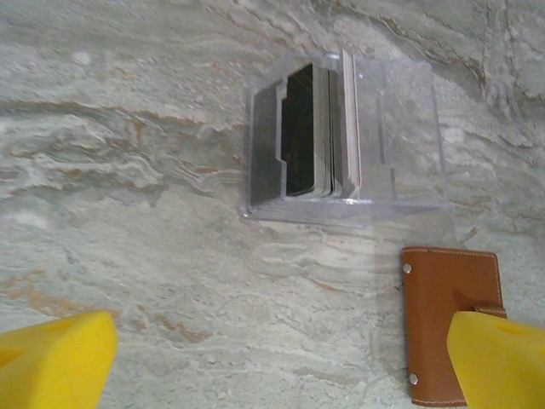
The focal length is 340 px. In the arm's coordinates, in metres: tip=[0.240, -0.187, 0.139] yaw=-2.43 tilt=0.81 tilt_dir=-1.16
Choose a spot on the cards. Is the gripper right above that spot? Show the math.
Cards: at (319, 131)
Going straight down, the gripper lands at: (223, 321)
Offset right in the image: about 0.045 m
Offset up in the image: about 0.107 m
Image right, in the arm's axes = (cos(yaw), sin(yaw)) = (cos(-2.43), sin(-2.43)) = (-0.757, -0.653)
Image up, in the arm's axes = (-sin(yaw), cos(yaw)) = (0.653, -0.757)
Move = offset right * image right + offset up * image up = 0.045 * (-0.757, -0.653) + 0.107 * (0.653, -0.757) = (0.036, -0.110) m
New position = tip + move = (0.240, -0.187) + (0.036, -0.110) = (0.276, -0.297) m
Length of the move = sqrt(0.036^2 + (-0.110)^2) = 0.116 m
Lined up (within 0.02 m)? 0.116 >= 0.02, so no
